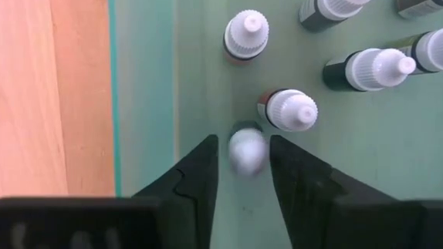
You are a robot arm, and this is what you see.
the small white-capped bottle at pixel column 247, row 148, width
0.015 m
